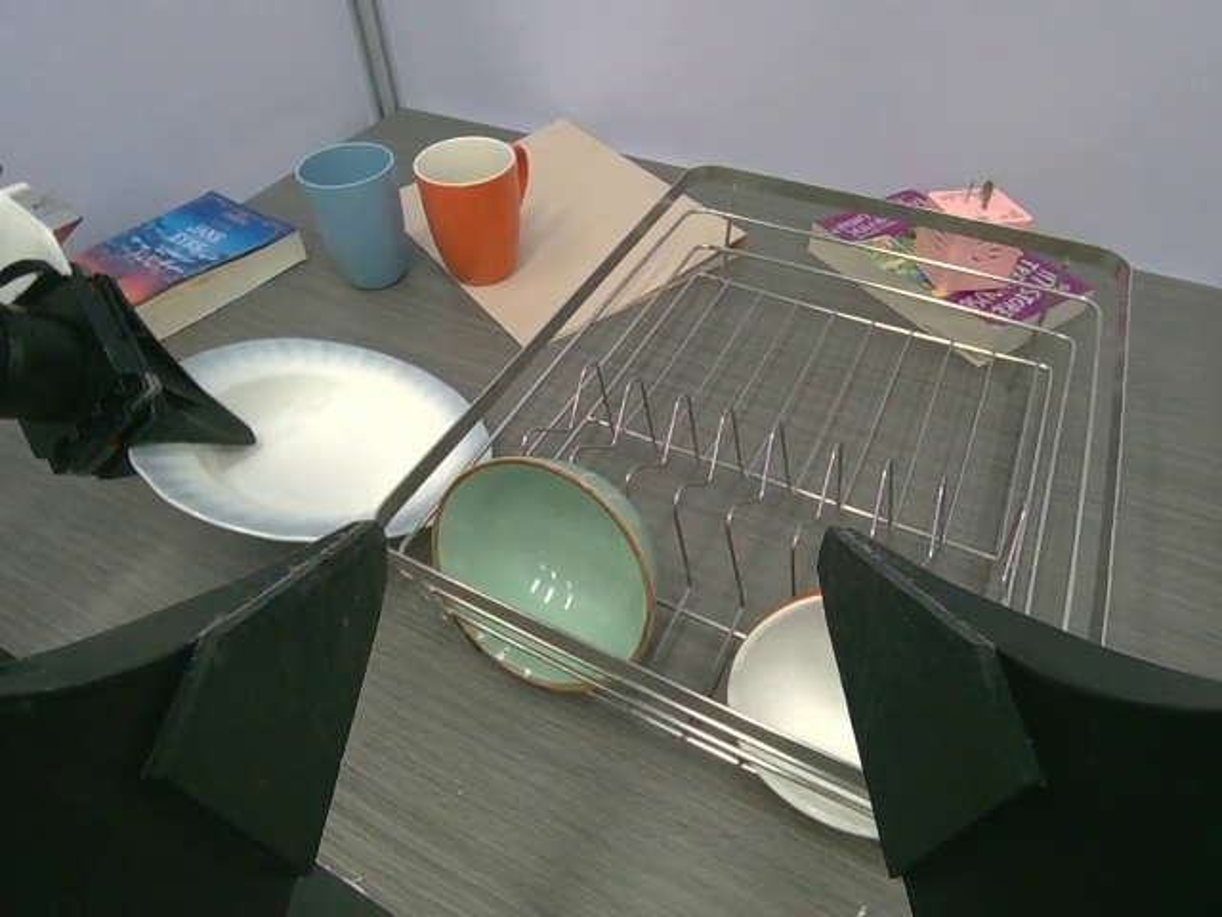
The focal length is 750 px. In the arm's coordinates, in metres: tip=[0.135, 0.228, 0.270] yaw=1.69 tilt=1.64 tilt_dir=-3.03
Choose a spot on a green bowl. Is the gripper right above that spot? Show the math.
Green bowl: at (537, 533)
Spot straight below the gripper: (642, 893)
Offset right in the image ≈ -0.045 m
Offset up in the image ≈ 0.138 m
Image right, in the arm's axes = (cos(yaw), sin(yaw)) = (cos(1.69), sin(1.69)) = (-0.119, 0.993)
Image up, in the arm's axes = (-sin(yaw), cos(yaw)) = (-0.993, -0.119)
Move = offset right × image right + offset up × image up = -0.045 × (-0.119, 0.993) + 0.138 × (-0.993, -0.119) = (-0.132, -0.061) m
Target = tip + move = (0.135, 0.228) + (-0.132, -0.061) = (0.003, 0.167) m
Length of the move = √((-0.132)² + (-0.061)²) = 0.145 m
Lined up (within 0.02 m)? 0.145 ≥ 0.02, so no
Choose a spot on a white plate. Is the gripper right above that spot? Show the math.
White plate: at (346, 419)
Spot straight below the gripper: (642, 893)
Offset right in the image ≈ -0.194 m
Offset up in the image ≈ 0.282 m
Image right, in the arm's axes = (cos(yaw), sin(yaw)) = (cos(1.69), sin(1.69)) = (-0.119, 0.993)
Image up, in the arm's axes = (-sin(yaw), cos(yaw)) = (-0.993, -0.119)
Move = offset right × image right + offset up × image up = -0.194 × (-0.119, 0.993) + 0.282 × (-0.993, -0.119) = (-0.257, -0.226) m
Target = tip + move = (0.135, 0.228) + (-0.257, -0.226) = (-0.122, 0.002) m
Length of the move = √((-0.257)² + (-0.226)²) = 0.342 m
Lined up (within 0.02 m)? 0.342 ≥ 0.02, so no
